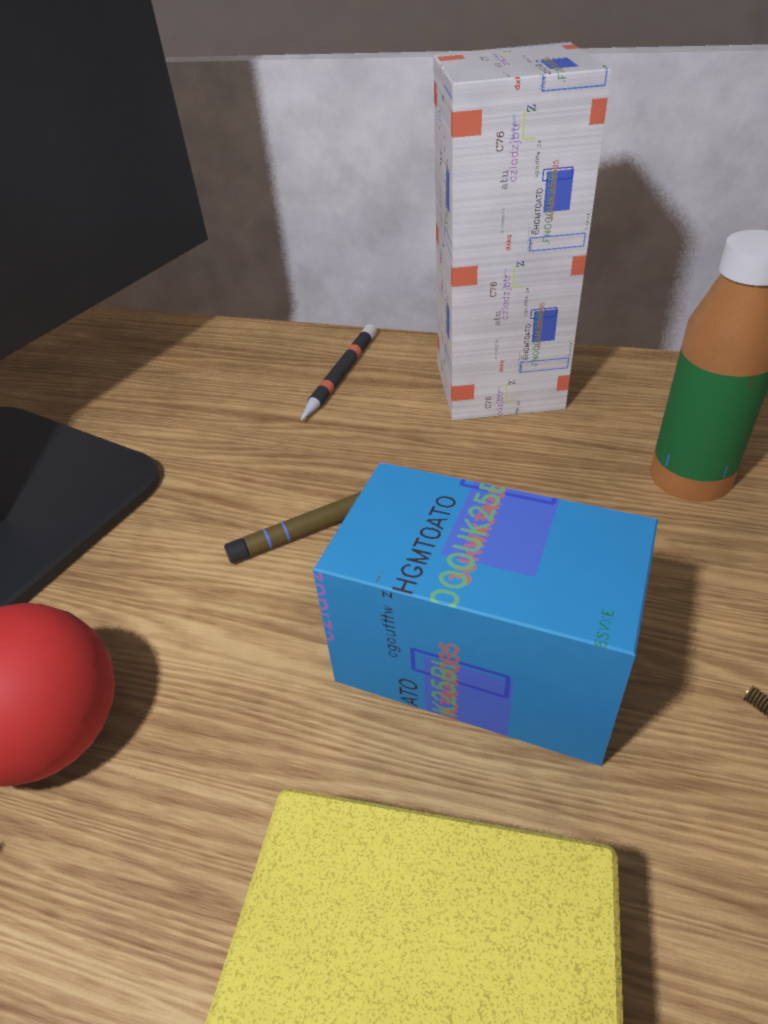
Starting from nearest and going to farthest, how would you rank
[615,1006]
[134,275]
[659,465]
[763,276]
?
[615,1006], [763,276], [659,465], [134,275]

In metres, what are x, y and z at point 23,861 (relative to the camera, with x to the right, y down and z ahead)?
(-0.139, 0.134, 0.267)

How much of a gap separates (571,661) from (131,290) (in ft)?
2.285

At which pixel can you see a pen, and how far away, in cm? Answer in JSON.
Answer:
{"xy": [339, 370], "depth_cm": 49.5}

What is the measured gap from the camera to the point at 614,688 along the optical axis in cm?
24.3

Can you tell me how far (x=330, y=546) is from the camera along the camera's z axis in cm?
27.2

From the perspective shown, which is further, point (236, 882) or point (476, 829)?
point (236, 882)

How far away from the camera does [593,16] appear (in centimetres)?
308.9

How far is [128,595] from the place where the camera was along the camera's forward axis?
36.4 cm

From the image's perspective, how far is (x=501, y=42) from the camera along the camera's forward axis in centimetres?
296.4

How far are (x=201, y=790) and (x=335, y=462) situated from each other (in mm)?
213

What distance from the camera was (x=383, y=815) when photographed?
230 millimetres

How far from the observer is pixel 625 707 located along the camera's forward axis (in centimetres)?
29.8

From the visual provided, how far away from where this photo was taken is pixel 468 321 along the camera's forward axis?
409mm

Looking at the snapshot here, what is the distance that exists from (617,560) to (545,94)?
0.754ft

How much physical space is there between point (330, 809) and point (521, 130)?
319 mm

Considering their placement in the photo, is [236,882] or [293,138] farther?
[293,138]

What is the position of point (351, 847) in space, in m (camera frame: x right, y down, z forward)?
(-0.010, 0.108, 0.224)

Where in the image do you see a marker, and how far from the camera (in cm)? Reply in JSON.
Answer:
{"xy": [289, 529], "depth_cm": 37.7}
